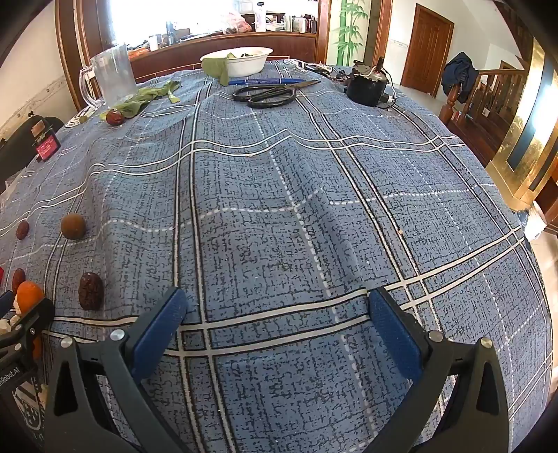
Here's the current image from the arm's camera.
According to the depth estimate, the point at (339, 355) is 3.6 in from the camera.
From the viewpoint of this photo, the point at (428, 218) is 5.7 in away.
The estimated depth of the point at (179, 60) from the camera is 24.7 in.
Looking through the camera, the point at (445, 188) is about 6.7 in away.
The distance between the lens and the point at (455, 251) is 5.0 in.
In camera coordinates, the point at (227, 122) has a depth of 8.8 in.
